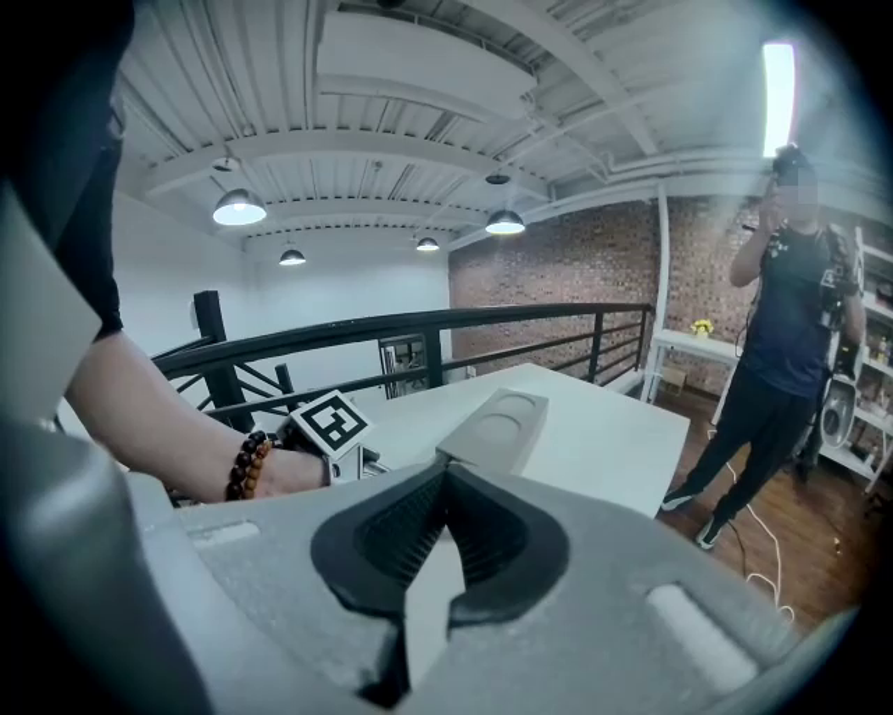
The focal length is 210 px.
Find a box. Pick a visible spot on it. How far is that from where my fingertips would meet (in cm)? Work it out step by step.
Where the fingertips would meet: pixel (435, 460), depth ≈ 10.7 cm
Box: pixel (497, 425), depth ≈ 35.0 cm
Ahead = object depth - fingertip depth = 35.0 - 10.7 = 24.3 cm
Right of the fingertips ≈ 9.1 cm
Down from the fingertips ≈ 5.7 cm
Straight-line distance = √(ahead² + right² + down²) = √(24.3² + 9.1² + 5.7²) = 26.6 cm
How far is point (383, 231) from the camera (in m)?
4.840
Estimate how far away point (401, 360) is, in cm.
827.1
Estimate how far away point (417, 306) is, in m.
5.896
